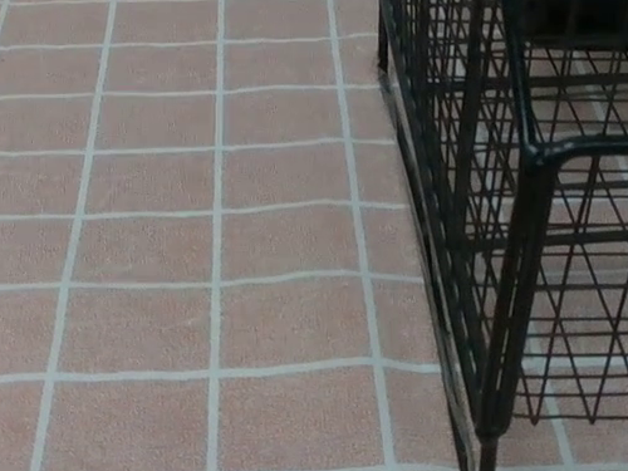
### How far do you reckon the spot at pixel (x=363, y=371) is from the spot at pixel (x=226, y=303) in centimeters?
5.2

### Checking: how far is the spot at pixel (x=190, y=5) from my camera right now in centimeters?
52.3

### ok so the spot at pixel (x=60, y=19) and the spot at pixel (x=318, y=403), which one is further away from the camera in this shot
spot at pixel (x=60, y=19)

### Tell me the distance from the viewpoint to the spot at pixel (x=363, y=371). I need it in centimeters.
32.4

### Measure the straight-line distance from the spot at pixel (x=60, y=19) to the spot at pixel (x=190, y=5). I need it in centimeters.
5.8

